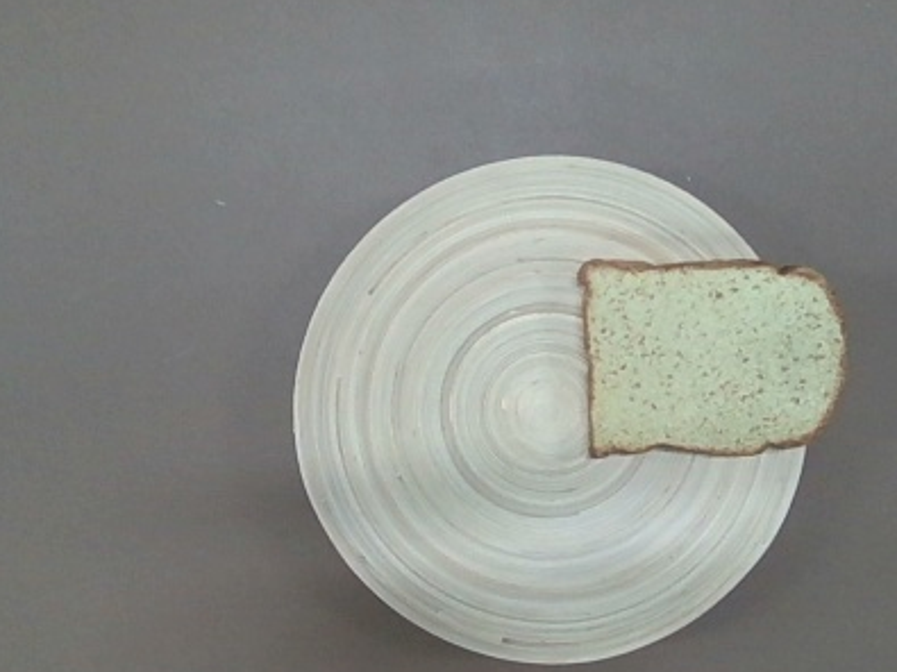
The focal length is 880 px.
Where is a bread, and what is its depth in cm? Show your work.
Position in the image: (718, 357)
Endpoints: (589, 358), (843, 358)
Size in pixels = 843 − 589 = 254 px
Actual size ≈ 13.8 cm
Depth = focal length × actual size / size in pixels = 880 × 13.8 / 254 = 47.8 cm
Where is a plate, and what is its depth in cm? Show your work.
Position in the image: (459, 493)
Endpoints: (481, 169), (599, 657)
Size in pixels = √((599 − 481)² + (657 − 169)²) = 502 px
Actual size ≈ 29.6 cm
Depth = focal length × actual size / size in pixels = 880 × 29.6 / 502 = 51.9 cm
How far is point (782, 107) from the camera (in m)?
0.511
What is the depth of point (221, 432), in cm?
55.0
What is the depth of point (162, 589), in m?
0.566
